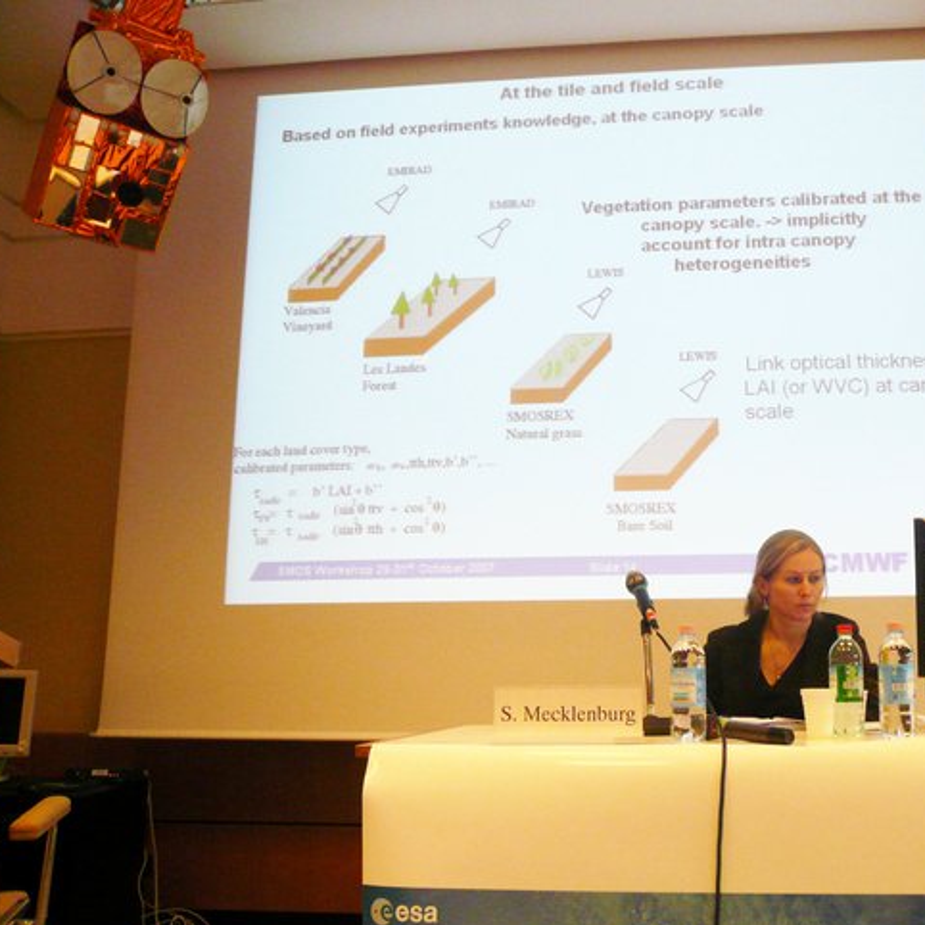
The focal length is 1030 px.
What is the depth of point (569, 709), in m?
2.050
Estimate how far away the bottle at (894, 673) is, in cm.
196.0
